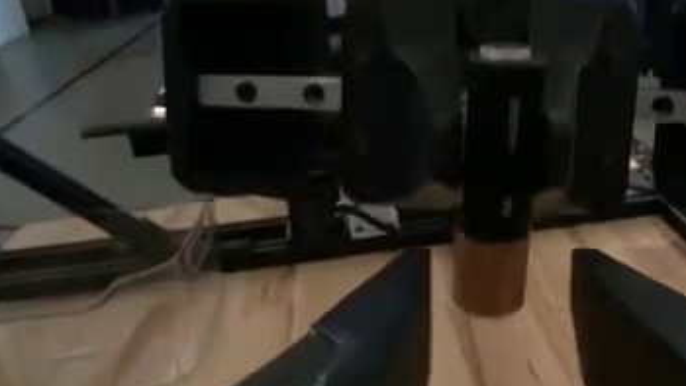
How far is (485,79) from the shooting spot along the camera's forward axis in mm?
101

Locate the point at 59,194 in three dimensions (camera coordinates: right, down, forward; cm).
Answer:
(-25.5, 0.1, 62.7)

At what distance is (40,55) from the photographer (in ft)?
17.929

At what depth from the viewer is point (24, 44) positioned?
5798 mm

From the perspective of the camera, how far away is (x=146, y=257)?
66.0 cm

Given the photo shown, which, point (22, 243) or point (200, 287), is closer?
point (200, 287)

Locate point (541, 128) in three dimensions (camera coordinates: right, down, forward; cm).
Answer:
(3.4, -1.1, 10.5)

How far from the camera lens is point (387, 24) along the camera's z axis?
159mm

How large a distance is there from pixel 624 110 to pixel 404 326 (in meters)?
0.115

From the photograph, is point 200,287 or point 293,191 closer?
point 293,191

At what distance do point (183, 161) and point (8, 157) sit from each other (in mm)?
476

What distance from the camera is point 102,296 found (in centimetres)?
64.9

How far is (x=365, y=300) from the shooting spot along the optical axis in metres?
0.085

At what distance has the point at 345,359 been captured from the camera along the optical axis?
2.71 inches

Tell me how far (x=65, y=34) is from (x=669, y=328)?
643.8 cm

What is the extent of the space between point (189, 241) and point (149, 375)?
0.150m

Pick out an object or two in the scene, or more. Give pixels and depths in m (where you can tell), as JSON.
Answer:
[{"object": "pale wooden table", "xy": [365, 281]}, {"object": "small black-and-copper cylindrical battery", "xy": [494, 183], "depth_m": 0.107}]

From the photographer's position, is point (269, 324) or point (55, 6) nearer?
point (269, 324)
